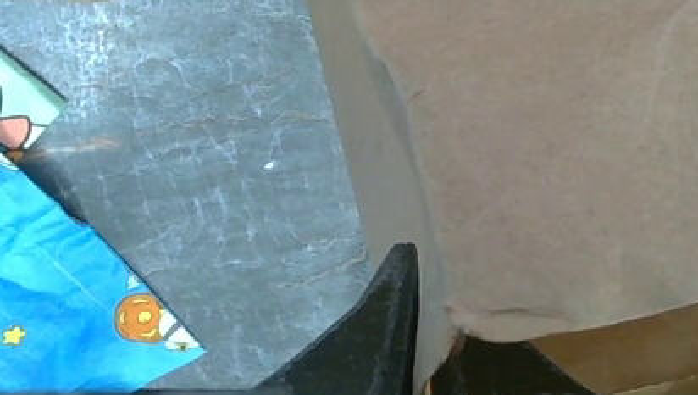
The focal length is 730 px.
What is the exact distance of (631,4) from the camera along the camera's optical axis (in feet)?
0.456

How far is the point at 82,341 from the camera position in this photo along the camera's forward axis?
448 millimetres

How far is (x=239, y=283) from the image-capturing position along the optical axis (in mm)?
450

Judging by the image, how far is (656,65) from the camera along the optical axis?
0.132 m

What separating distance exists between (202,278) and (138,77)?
12.7 cm

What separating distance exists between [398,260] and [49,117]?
303mm

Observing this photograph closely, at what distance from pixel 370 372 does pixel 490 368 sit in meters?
0.014

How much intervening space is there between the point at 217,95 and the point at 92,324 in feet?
0.517

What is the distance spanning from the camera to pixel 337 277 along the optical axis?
1.499 ft

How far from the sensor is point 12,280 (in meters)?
0.415

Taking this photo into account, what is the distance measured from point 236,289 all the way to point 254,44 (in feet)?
0.495

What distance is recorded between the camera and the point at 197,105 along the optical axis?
395 mm

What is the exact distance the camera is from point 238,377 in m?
0.482

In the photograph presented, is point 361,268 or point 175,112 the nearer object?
point 175,112

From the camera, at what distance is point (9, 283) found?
413 mm

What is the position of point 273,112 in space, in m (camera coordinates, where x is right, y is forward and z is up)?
(-0.040, 0.402, 0.046)

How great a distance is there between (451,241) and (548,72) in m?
0.040

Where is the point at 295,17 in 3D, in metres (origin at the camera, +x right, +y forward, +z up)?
(-0.027, 0.379, 0.093)

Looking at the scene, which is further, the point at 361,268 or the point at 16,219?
the point at 361,268

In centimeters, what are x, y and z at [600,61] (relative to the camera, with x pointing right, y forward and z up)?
(4.7, 13.2, 2.5)
